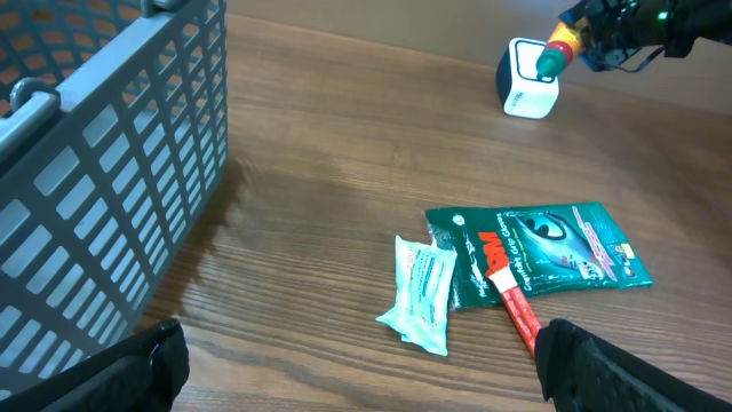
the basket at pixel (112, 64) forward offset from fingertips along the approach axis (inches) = 5
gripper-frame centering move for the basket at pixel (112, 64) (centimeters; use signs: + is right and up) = [-13, 5]
